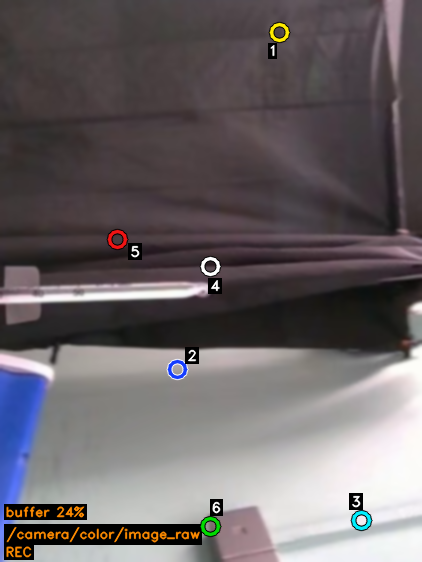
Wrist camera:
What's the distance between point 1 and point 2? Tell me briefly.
The Euclidean distance from point 1 to point 2 measures 0.977 m.
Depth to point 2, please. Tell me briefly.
In camera coordinates, point 2 has a depth of 1.295 m.
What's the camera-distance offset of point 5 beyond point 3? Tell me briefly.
Compared with point 3, point 5 is farther from the lens by 0.245 m.
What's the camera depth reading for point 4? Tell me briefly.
In this image, the depth of point 4 is roughly 1.022 m.
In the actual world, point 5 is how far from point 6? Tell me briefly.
Taking depth into account, point 5 and point 6 are 0.623 m apart.
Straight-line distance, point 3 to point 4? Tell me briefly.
The distance of point 3 from point 4 is about 0.562 m.
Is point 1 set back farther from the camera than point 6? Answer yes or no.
yes
